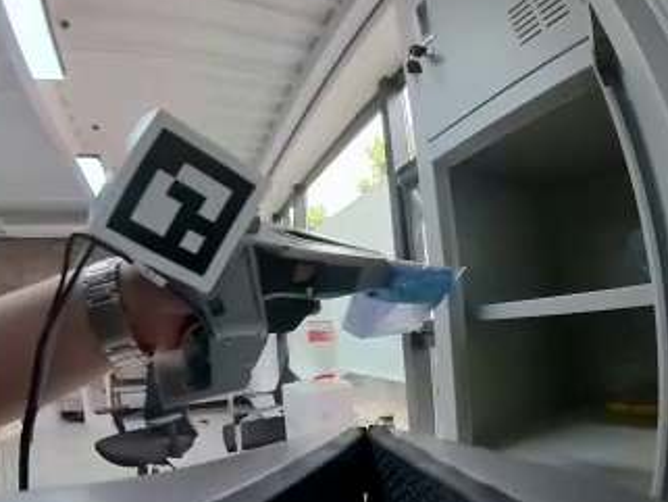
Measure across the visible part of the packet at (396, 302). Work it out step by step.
Physical size ≈ 10.0 cm
Edge pixels: (355, 337), (438, 267)
Apparent size = √((438 - 355)² + (337 - 267)²) = 109 px
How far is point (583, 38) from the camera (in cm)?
23.3
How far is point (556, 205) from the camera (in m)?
0.620
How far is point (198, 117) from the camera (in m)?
2.303
